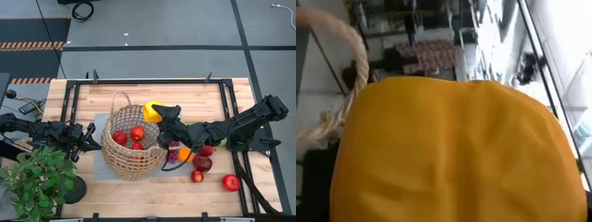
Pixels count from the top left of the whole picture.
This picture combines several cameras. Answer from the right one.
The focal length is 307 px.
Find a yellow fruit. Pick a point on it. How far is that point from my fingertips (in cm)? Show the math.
Where the fingertips would meet: at (454, 184), depth ≈ 10.9 cm
Yellow fruit: at (453, 188), depth ≈ 7.2 cm
Forward = object depth − fingertip depth = 7.2 − 10.9 = -3.7 cm
Right of the fingertips ≈ -0.4 cm
Down from the fingertips ≈ -0.5 cm
Straight-line distance = √(forward² + right² + down²) = √((-3.7)² + (-0.4)² + (-0.5)²) = 3.8 cm
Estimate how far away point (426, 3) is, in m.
4.608
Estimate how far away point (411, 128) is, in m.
0.078
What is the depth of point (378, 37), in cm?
461.6
